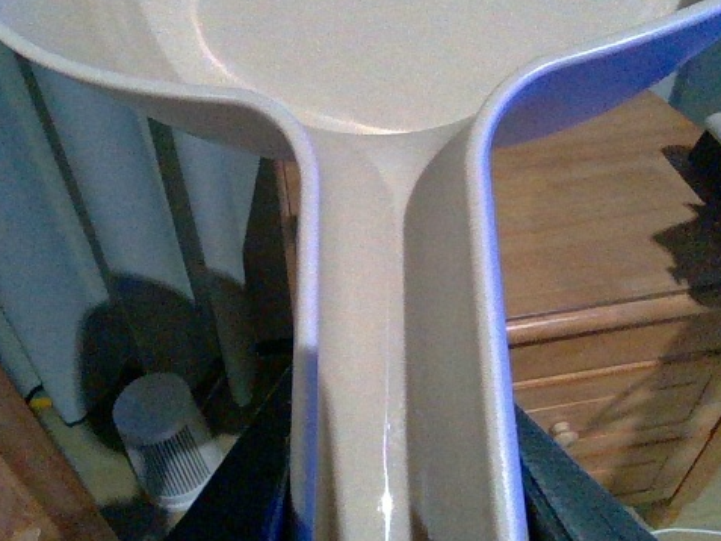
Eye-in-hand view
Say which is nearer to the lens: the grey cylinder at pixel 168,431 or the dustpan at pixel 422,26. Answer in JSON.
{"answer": "dustpan"}

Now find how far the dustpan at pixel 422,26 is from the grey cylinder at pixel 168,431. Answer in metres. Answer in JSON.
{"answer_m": 0.76}

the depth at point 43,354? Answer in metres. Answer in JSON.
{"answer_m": 0.87}

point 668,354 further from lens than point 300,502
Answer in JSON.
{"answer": true}

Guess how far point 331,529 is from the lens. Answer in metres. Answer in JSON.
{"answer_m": 0.08}

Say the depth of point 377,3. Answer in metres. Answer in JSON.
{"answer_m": 0.18}

